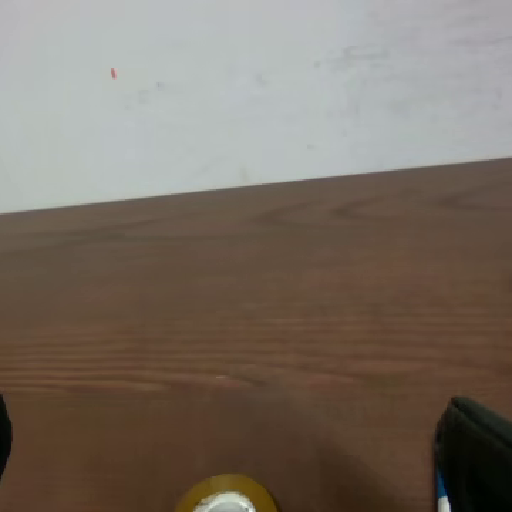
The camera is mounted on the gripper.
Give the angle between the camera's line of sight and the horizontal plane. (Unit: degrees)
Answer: 32 deg
